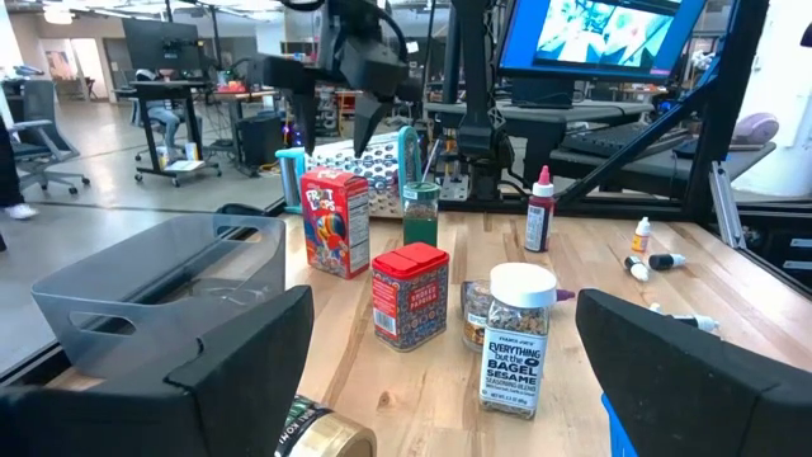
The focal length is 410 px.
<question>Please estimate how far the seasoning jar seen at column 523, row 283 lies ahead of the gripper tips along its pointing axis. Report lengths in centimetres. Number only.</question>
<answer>17.3</answer>
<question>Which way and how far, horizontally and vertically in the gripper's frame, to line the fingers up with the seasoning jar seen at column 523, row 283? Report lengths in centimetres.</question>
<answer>7.2 to the right and 8.2 down</answer>
